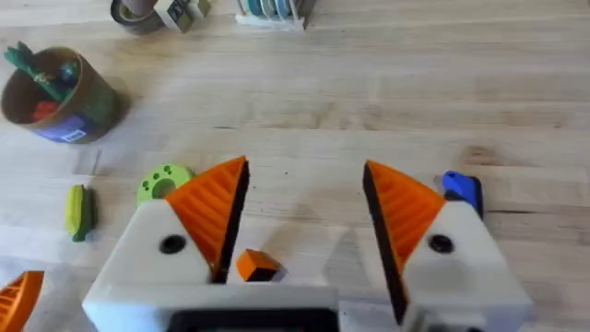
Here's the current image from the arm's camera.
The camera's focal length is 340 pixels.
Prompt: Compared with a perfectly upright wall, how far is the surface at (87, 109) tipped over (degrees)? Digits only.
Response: 3

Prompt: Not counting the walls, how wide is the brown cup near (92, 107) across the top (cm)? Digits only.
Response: 13

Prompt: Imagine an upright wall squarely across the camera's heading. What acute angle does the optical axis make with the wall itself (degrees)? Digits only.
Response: 24

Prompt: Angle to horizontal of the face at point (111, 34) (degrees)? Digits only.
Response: 0

